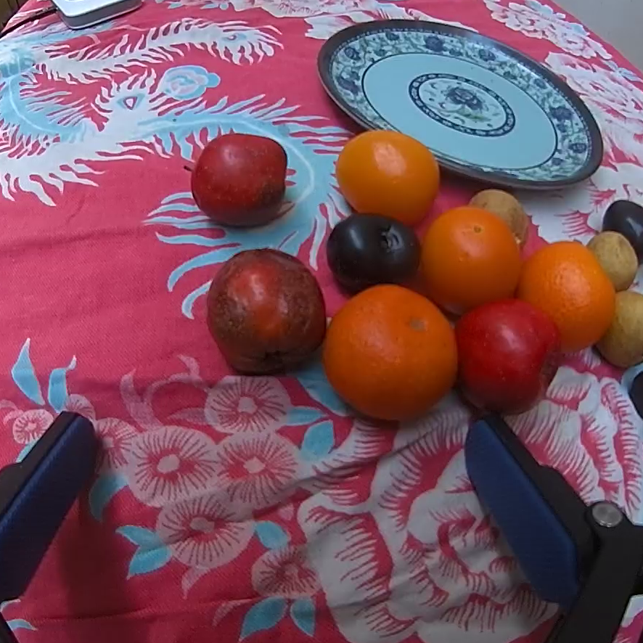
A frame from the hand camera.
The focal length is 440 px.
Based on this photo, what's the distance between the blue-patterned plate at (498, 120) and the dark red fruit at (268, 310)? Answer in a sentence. Measured point to point, the blue-patterned plate at (498, 120) and the dark red fruit at (268, 310) are 163 mm apart.
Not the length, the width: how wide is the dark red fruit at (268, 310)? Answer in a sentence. For the dark red fruit at (268, 310), the width is 29 mm.
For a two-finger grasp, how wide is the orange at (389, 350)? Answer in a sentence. From the image, the width of the orange at (389, 350) is estimated at 32 mm.
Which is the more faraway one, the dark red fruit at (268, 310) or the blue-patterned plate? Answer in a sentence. Of the dark red fruit at (268, 310) and the blue-patterned plate, the one with the larger depth is the blue-patterned plate.
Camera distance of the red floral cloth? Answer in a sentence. The camera is separated from the red floral cloth by 92 mm.
